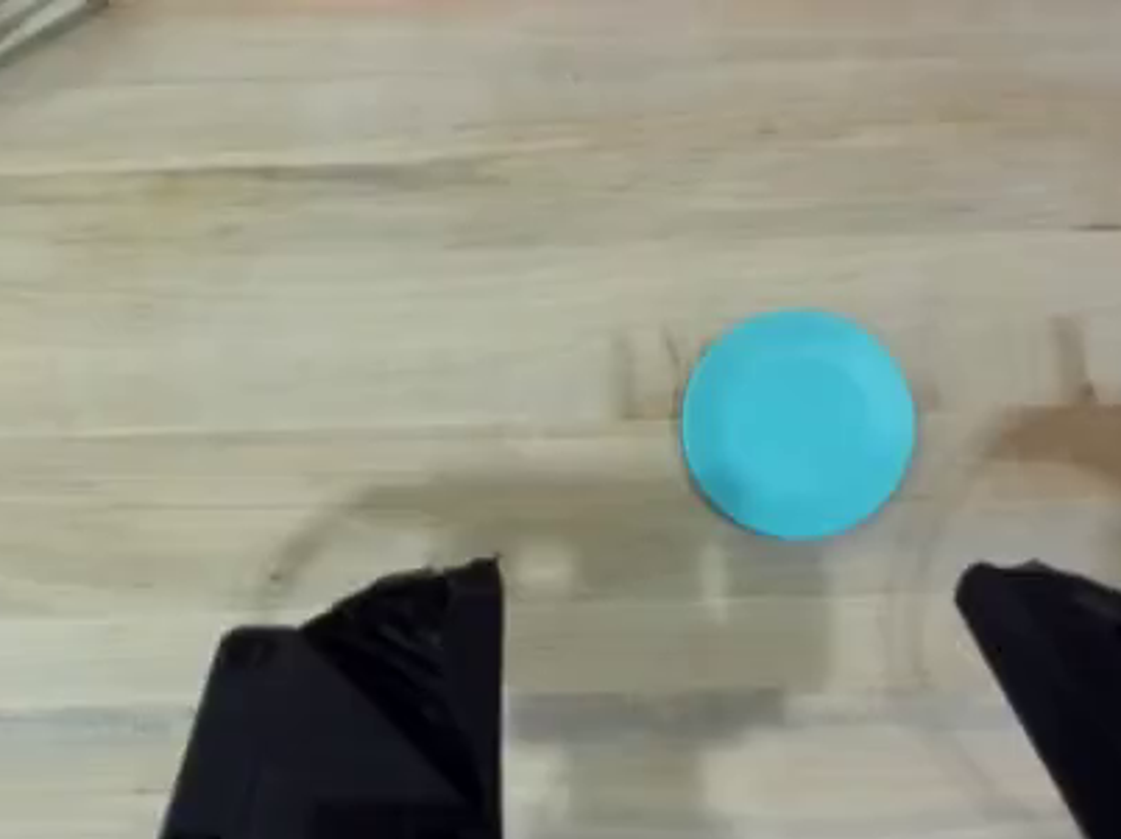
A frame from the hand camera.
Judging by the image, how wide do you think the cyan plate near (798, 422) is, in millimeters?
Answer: 115
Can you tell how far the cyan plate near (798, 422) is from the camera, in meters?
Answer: 0.506
